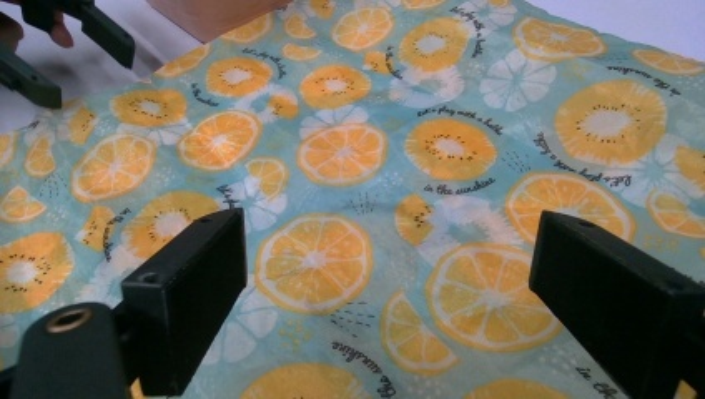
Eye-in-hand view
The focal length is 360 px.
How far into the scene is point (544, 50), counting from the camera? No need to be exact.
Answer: The camera is 22 cm from point (544, 50).
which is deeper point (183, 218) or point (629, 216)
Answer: It would be point (183, 218).
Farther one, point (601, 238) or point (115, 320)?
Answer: Point (601, 238) is further.
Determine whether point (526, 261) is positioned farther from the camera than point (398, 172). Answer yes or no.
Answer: No
